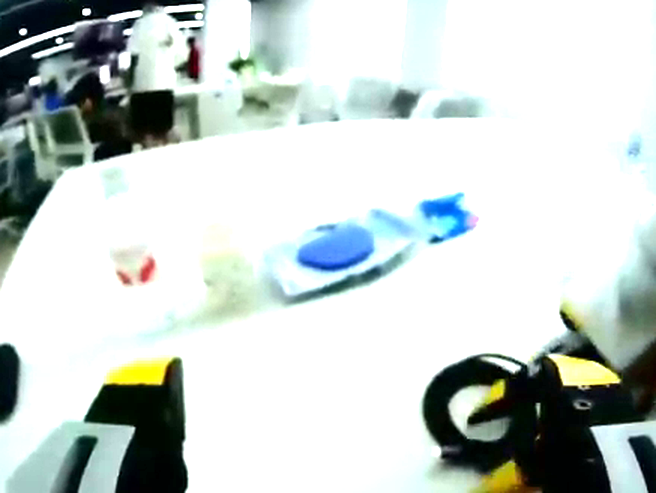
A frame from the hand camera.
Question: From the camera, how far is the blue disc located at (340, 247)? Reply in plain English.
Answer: The scene depth at the blue disc located at (340, 247) is 418 mm.

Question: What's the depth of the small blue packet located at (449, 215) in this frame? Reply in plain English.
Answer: Judging by eye, the small blue packet located at (449, 215) is 506 mm from the camera.

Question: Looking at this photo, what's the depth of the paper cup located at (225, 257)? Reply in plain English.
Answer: The range from the camera to the paper cup located at (225, 257) is 302 mm.

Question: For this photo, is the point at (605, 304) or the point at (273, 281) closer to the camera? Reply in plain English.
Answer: Out of the point at (605, 304) and the point at (273, 281), closest to the camera is the point at (605, 304).

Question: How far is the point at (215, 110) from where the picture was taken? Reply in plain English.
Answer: The camera sees the point at (215, 110) at a depth of 2698 mm.

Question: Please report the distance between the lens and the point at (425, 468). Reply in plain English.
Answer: In camera coordinates, the point at (425, 468) has a depth of 188 mm.

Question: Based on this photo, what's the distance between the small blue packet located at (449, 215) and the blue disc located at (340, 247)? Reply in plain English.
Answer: The actual distance between the small blue packet located at (449, 215) and the blue disc located at (340, 247) is close to 213 mm.

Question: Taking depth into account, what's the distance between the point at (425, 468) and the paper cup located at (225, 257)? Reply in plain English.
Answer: As the crow flies, the point at (425, 468) to the paper cup located at (225, 257) is 255 mm.

